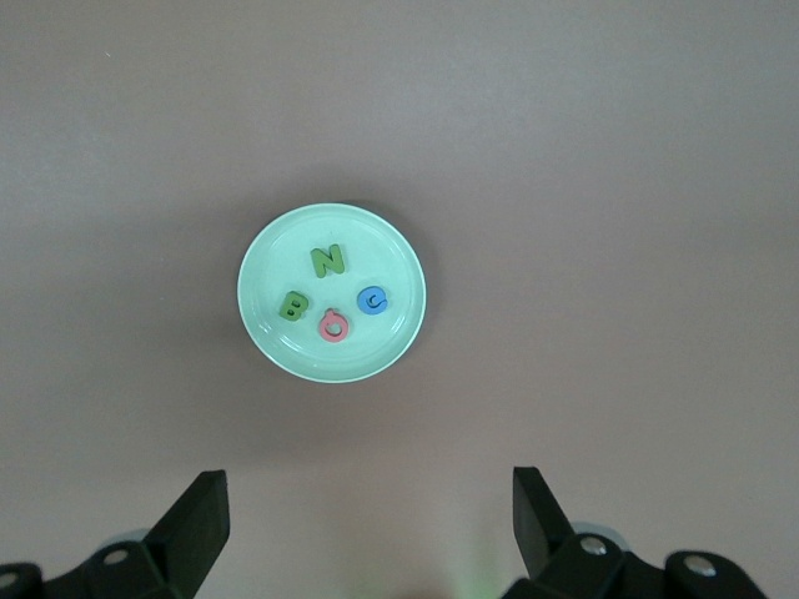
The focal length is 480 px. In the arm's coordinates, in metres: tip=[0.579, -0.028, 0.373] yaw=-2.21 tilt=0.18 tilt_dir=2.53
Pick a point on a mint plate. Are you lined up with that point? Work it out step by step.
Mint plate: at (269, 338)
Going straight down, the gripper lands at: (386, 257)
Offset right in the picture ≈ -0.131 m
Offset up in the picture ≈ -0.087 m
Picture right, in the arm's axes = (cos(yaw), sin(yaw)) = (cos(-2.21), sin(-2.21)) = (-0.597, -0.803)
Picture up, in the arm's axes = (-sin(yaw), cos(yaw)) = (0.803, -0.597)
Move = offset right × picture right + offset up × picture up = -0.131 × (-0.597, -0.803) + (-0.087) × (0.803, -0.597) = (0.008, 0.157) m
Target = tip + move = (0.579, -0.028) + (0.008, 0.157) = (0.587, 0.129) m
Length of the move = √(0.008² + 0.157²) = 0.157 m
Lined up (within 0.02 m)? 0.157 ≥ 0.02, so no
